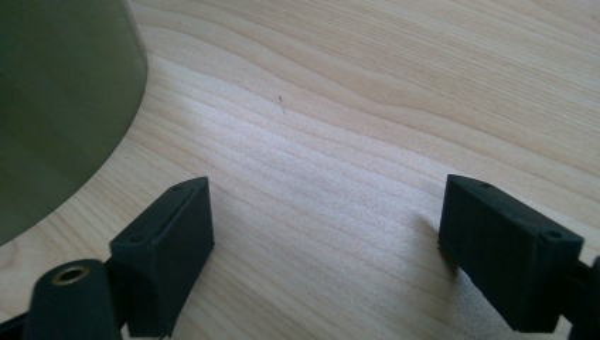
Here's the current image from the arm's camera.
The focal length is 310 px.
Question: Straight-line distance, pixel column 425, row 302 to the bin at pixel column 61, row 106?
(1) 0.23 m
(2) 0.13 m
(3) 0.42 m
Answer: 2

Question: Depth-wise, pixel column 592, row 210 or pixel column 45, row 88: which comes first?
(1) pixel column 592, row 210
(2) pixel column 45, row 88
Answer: 2

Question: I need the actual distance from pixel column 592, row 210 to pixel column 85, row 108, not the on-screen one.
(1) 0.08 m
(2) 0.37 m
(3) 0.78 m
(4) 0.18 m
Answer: 4

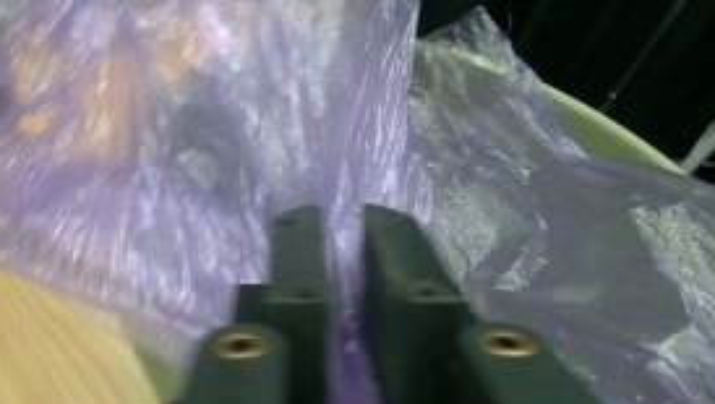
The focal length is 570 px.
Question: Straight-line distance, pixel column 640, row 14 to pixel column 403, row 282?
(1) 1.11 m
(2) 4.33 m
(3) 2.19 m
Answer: 3

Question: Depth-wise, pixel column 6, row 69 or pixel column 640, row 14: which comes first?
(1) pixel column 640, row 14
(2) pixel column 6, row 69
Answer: 2

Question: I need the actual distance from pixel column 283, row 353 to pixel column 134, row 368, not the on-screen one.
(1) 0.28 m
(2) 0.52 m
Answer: 1

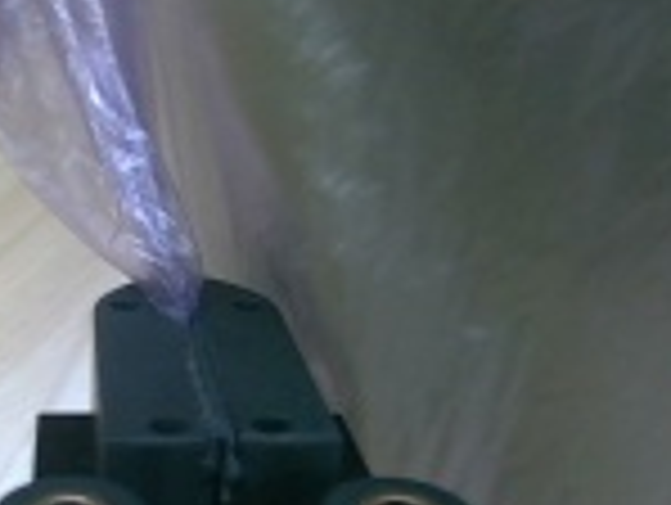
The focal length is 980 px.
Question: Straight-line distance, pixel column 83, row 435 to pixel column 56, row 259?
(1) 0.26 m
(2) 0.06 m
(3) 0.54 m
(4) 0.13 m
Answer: 4

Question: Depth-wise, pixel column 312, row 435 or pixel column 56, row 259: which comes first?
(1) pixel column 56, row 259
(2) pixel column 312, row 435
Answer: 2

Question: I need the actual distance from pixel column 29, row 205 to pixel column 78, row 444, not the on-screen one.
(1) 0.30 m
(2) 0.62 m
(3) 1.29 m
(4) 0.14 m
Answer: 4

